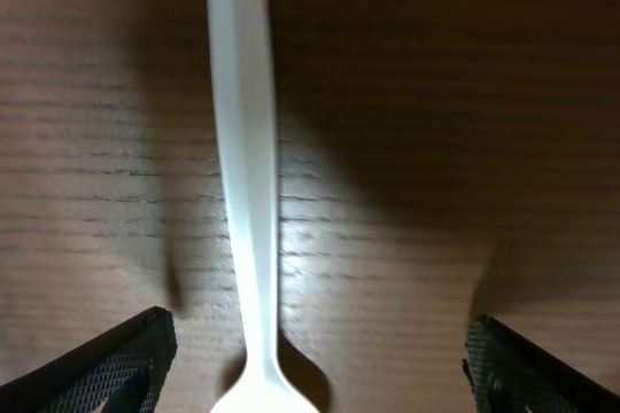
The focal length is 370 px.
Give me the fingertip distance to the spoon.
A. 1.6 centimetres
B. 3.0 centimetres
B
